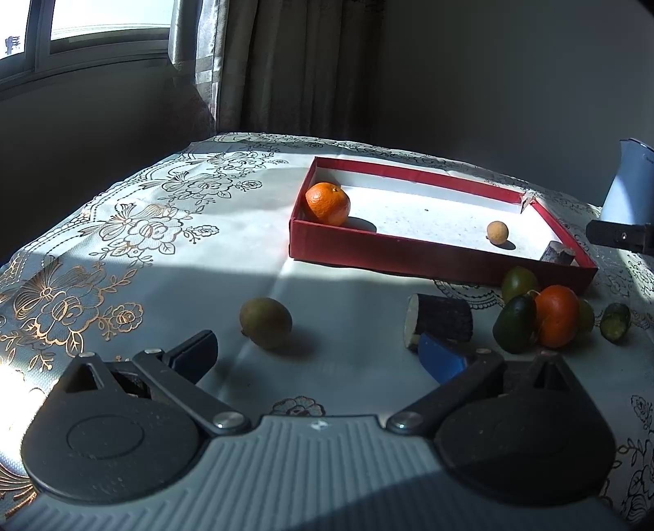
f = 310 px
The depth of the spot at (341, 110) is 111.1 cm.
Looking at the spot at (154, 365) and the spot at (357, 184), the camera sits closer to the spot at (154, 365).
In this image, the depth of the spot at (249, 259) is roughly 23.5 cm.
In the depth comparison of the spot at (462, 449) and the spot at (536, 367), the closer one is the spot at (462, 449).
As far as I can tell, the spot at (368, 487) is 4.1 cm from the camera.
In the real scene, the spot at (249, 259) and the spot at (536, 367) are separated by 20.5 cm, point to point.
The spot at (357, 184) lies at a distance from the spot at (368, 487) of about 36.6 cm.
